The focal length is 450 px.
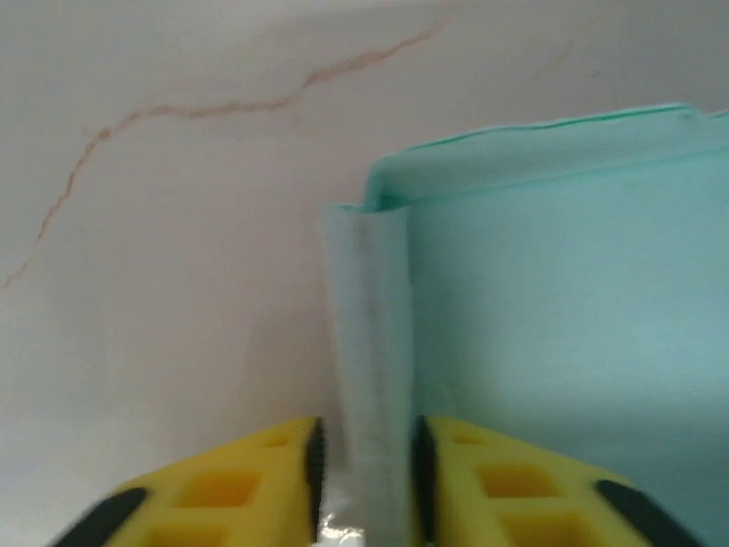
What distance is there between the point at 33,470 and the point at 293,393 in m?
0.062

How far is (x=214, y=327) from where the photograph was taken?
0.315 ft

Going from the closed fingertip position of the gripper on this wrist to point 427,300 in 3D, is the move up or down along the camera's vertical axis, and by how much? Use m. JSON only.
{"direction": "up", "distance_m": 0.029}

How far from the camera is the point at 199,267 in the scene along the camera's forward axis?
0.095 meters

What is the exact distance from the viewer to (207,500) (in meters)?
0.068

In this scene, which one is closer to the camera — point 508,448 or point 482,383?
point 508,448

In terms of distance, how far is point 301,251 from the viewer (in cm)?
9.4

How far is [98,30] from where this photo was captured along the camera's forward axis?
0.090 meters

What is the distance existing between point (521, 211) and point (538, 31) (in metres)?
0.036

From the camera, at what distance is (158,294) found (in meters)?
0.095

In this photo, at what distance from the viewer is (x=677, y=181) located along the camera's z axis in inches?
3.60

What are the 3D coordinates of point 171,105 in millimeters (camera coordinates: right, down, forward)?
(-40, -34, 91)

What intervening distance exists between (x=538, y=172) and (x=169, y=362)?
0.088 m

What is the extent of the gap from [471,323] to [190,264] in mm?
61

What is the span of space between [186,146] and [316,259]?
0.035 m

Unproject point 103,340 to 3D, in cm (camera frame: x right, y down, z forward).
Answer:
(-5.7, 1.5, 9.7)

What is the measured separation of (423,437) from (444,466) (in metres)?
0.017

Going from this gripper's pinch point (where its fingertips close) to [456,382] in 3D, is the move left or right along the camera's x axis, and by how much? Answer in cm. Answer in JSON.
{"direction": "right", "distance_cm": 1.8}

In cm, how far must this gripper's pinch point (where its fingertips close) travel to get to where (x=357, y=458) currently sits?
0.6

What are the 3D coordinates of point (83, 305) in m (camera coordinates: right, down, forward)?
(-0.061, 0.007, 0.096)

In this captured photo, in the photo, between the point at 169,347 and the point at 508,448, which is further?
the point at 169,347

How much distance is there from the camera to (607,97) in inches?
3.54

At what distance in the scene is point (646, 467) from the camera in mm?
98

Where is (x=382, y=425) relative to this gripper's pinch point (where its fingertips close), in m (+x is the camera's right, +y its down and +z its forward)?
(0.002, -0.003, 0.001)
